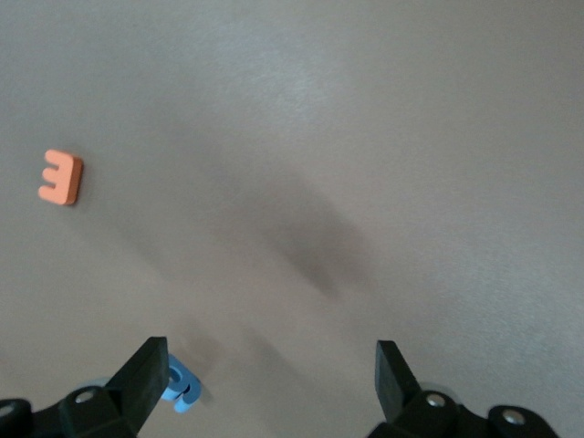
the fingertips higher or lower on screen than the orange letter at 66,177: lower
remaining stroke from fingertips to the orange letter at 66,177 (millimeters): 61
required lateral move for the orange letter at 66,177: left
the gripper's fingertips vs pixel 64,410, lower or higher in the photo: higher
